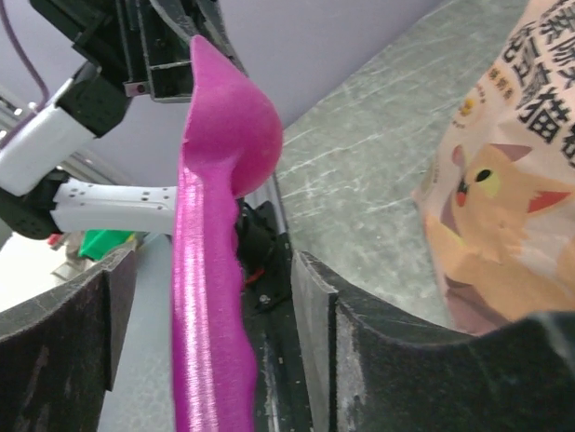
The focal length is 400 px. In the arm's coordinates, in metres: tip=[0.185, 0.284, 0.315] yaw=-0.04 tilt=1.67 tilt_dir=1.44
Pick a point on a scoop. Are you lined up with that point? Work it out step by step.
Scoop: pixel (232, 145)
Spot straight below the gripper: (214, 257)
Offset right in the picture: about 0.019 m
Offset up in the picture: about 0.042 m
Picture right, in the arm's axes = (cos(yaw), sin(yaw)) = (cos(-0.04), sin(-0.04)) = (0.999, -0.040)
Picture up, in the arm's axes = (-sin(yaw), cos(yaw)) = (0.040, 0.999)
Move = offset right * picture right + offset up * picture up = 0.019 * (0.999, -0.040) + 0.042 * (0.040, 0.999) = (0.021, 0.041) m
New position = tip + move = (0.185, 0.284) + (0.021, 0.041) = (0.206, 0.325) m
Length of the move = sqrt(0.021^2 + 0.041^2) = 0.046 m
Lined up (within 0.02 m)? 0.046 >= 0.02, so no
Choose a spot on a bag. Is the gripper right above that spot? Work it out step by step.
Bag: pixel (514, 195)
Spot straight below the gripper: (214, 257)
Offset right in the picture: about 0.104 m
Offset up in the picture: about 0.107 m
Picture right, in the arm's axes = (cos(yaw), sin(yaw)) = (cos(-0.04), sin(-0.04)) = (0.999, -0.040)
Picture up, in the arm's axes = (-sin(yaw), cos(yaw)) = (0.040, 0.999)
Move = offset right * picture right + offset up * picture up = 0.104 * (0.999, -0.040) + 0.107 * (0.040, 0.999) = (0.108, 0.103) m
New position = tip + move = (0.185, 0.284) + (0.108, 0.103) = (0.293, 0.387) m
Length of the move = sqrt(0.108^2 + 0.103^2) = 0.149 m
Lined up (within 0.02 m)? 0.149 >= 0.02, so no
